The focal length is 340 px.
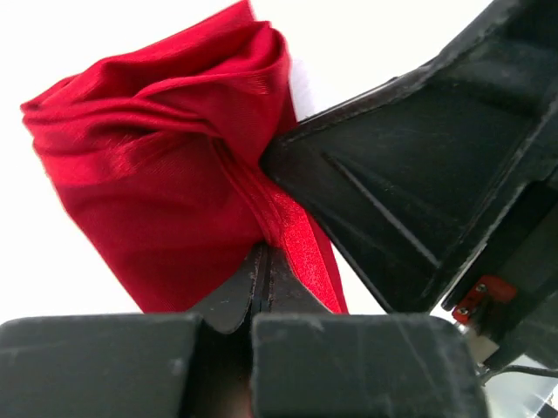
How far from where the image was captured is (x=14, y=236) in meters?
0.10

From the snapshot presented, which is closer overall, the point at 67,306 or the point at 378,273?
the point at 378,273

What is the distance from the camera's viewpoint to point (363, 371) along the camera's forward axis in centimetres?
3.0

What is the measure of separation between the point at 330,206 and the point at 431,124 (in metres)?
0.04

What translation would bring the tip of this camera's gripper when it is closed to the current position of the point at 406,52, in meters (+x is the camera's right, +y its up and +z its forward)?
(0.066, 0.093, 0.012)

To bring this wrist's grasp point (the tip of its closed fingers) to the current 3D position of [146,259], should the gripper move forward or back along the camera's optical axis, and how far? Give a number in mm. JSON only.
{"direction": "back", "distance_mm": 34}

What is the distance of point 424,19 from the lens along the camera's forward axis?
0.16 metres

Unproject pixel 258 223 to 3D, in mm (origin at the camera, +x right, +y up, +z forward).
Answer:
(-9, -4, 133)

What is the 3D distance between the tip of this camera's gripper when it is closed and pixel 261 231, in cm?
1.8

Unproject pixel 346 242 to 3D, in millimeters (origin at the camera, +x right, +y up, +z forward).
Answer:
(20, -9, 105)

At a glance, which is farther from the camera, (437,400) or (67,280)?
(67,280)

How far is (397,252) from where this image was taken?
0.09 m

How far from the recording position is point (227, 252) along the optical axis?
0.13m

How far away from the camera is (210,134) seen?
0.345ft

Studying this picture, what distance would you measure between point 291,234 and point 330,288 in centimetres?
3.9

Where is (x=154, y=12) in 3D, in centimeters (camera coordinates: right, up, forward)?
(-3.8, 6.1, 10.2)

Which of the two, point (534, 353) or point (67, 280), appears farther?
point (67, 280)

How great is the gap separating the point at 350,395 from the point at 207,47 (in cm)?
10.3

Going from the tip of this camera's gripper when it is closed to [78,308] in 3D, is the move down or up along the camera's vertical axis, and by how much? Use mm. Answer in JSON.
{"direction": "down", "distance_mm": 18}

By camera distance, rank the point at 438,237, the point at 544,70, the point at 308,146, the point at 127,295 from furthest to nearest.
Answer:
the point at 127,295, the point at 308,146, the point at 438,237, the point at 544,70

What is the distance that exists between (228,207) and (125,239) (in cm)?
3.6

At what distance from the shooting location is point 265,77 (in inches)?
4.04

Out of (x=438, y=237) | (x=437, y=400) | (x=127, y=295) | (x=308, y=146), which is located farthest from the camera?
(x=127, y=295)

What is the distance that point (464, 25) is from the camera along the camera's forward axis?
0.18 meters

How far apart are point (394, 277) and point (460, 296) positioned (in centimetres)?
1.7

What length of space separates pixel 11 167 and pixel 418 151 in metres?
0.11

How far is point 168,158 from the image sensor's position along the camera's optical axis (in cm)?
10.4
